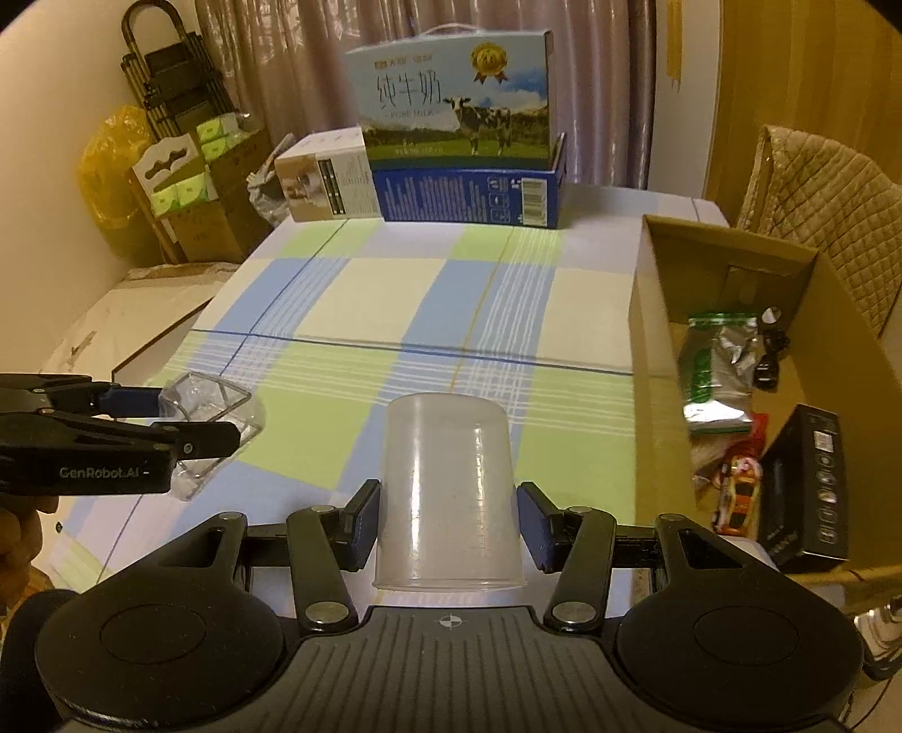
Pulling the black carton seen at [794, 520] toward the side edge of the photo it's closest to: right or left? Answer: Right
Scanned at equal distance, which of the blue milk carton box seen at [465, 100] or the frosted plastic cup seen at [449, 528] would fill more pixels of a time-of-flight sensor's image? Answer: The blue milk carton box
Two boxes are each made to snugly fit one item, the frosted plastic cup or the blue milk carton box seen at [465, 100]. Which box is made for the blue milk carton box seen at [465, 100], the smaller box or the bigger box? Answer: The bigger box
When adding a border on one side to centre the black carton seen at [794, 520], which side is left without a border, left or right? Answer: Left
